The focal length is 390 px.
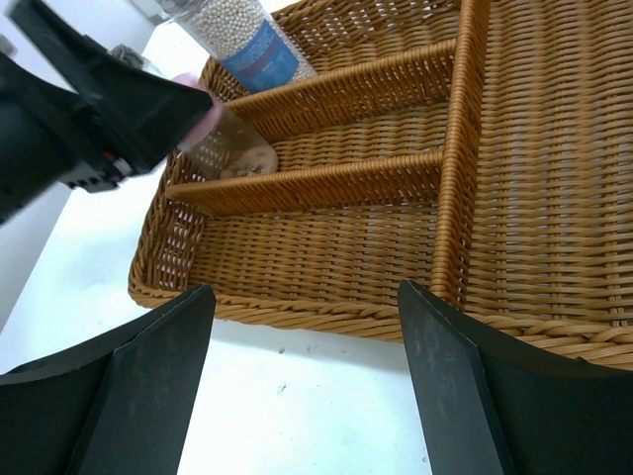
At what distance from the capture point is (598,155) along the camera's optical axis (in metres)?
0.217

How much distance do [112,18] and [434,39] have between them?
0.685 m

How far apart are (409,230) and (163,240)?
218 mm

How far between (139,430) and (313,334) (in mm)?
202

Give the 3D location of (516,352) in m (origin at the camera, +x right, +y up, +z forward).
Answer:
(0.040, -0.023, 0.078)

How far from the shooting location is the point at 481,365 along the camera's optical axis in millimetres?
75

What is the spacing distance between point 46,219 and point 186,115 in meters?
0.561

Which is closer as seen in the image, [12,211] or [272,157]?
[12,211]

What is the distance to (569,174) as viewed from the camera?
0.223 metres

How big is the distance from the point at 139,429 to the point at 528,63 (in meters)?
0.301

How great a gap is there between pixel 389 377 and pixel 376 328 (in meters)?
0.065

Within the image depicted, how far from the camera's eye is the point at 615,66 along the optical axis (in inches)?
9.08

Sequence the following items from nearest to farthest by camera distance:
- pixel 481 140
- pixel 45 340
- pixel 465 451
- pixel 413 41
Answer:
pixel 465 451
pixel 481 140
pixel 413 41
pixel 45 340

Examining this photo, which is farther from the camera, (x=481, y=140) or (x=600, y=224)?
(x=481, y=140)

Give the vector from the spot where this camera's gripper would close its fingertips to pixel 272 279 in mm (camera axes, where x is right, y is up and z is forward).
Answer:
(-32, -12, 166)

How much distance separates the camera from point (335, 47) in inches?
14.99

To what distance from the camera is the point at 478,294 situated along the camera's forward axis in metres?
0.226

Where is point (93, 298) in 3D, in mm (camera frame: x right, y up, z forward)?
(-278, -71, 477)

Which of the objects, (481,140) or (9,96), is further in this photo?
(481,140)

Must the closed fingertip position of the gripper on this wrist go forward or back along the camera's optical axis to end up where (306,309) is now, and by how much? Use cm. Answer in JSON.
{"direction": "forward", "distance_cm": 7.5}

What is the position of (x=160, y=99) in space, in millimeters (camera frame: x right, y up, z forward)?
(-102, 91, 249)

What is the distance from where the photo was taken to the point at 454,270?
0.204 meters

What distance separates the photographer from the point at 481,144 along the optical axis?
0.849 feet

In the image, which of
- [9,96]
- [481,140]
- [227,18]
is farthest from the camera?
[227,18]

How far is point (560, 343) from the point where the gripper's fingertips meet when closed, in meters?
0.104

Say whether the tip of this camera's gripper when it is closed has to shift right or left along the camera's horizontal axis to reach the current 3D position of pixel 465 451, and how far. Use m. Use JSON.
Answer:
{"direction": "right", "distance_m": 0.037}

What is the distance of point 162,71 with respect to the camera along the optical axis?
2.059ft
